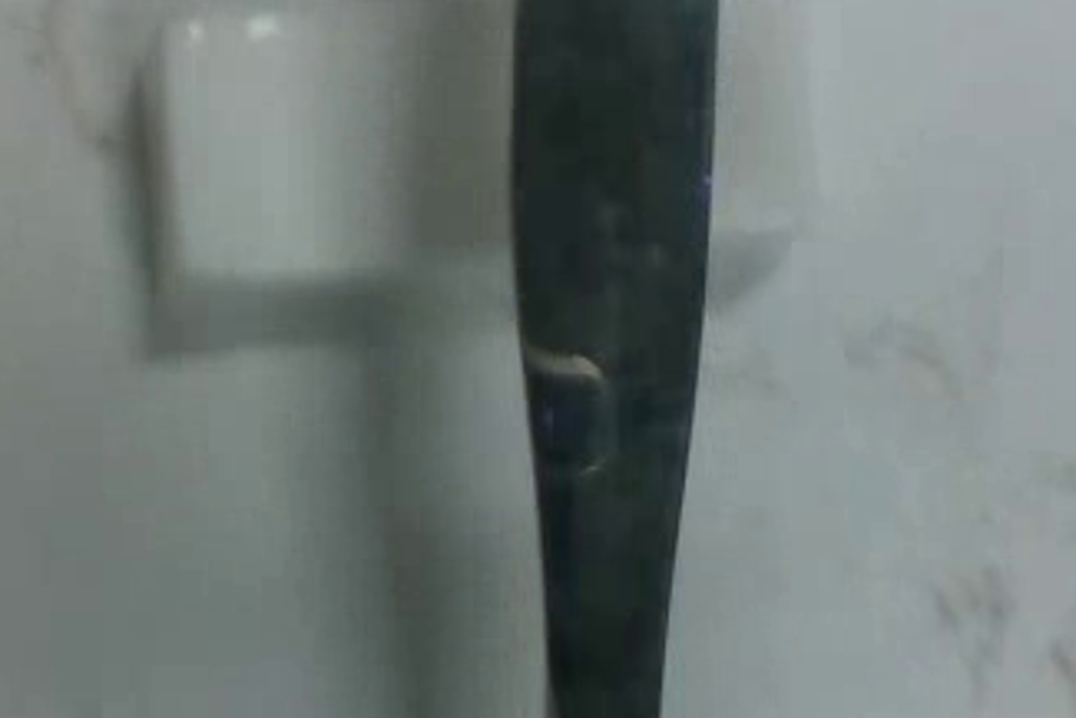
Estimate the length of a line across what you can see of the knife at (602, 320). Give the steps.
Actual size ≈ 1.5 cm
Edges: (517, 317), (702, 324)
Size in the image = √((702 - 517)² + (324 - 317)²) = 185 px
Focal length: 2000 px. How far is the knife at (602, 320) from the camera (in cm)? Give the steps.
Distance from the camera = focal length × actual size / size in the image = 2000 × 1.5 / 185 = 16.2 cm
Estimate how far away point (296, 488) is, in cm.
22.8
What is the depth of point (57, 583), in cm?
22.7
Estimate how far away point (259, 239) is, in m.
0.21
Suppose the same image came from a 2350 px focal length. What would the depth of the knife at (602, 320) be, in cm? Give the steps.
Distance from the camera = focal length × actual size / size in the image = 2350 × 1.5 / 185 = 19.1 cm
